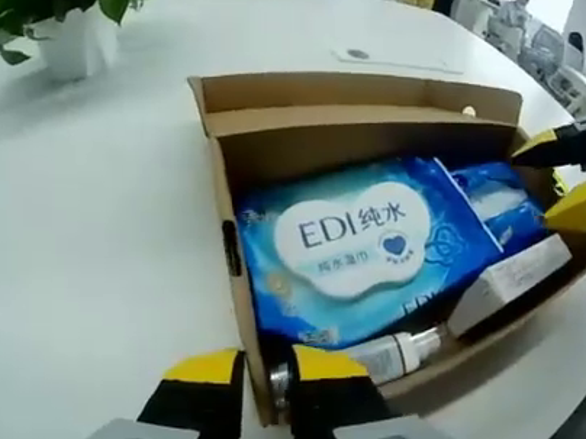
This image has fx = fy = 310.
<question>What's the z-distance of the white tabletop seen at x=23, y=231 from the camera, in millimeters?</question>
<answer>210mm</answer>
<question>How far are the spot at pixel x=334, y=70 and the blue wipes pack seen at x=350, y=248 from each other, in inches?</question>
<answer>13.5in</answer>
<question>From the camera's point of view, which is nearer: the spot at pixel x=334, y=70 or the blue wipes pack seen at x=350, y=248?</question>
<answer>the blue wipes pack seen at x=350, y=248</answer>
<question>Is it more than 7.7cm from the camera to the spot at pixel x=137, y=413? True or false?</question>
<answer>true</answer>
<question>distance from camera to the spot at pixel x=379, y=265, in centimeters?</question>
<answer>18.8cm</answer>
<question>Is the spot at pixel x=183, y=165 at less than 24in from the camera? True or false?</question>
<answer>true</answer>
